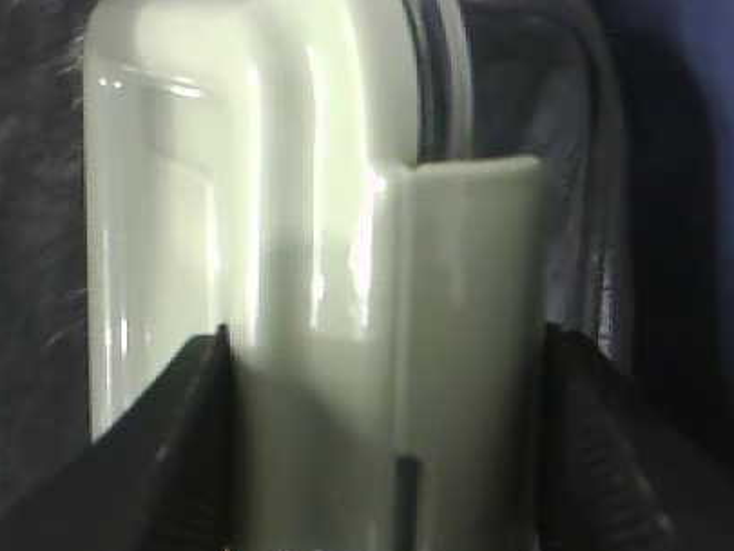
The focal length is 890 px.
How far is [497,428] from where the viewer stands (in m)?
0.10

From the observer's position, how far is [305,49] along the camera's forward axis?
0.10 metres

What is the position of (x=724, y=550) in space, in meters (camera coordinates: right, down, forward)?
(0.028, 0.021, 0.071)

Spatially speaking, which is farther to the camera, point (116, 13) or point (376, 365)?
point (116, 13)

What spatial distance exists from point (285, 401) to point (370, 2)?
0.05 metres

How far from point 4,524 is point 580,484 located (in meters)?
0.06

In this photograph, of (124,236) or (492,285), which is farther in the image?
(124,236)

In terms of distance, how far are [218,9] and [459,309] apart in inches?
1.90

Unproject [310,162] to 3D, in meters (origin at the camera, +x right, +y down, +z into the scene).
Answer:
(-0.006, -0.013, 0.100)

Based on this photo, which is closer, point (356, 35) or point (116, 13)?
point (356, 35)

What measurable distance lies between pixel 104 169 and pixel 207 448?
7.0 cm

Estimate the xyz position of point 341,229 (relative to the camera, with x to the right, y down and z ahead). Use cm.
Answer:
(-0.3, -0.5, 9.7)

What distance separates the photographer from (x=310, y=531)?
10.6 centimetres

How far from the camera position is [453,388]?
99 mm

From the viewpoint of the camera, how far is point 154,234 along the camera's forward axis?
0.447ft

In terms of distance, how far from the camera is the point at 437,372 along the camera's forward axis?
9.8cm

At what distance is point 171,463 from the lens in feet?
0.28

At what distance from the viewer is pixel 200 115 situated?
118 millimetres

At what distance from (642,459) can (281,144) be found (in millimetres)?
50

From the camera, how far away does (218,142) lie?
0.11 m

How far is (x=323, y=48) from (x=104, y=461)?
0.158 feet
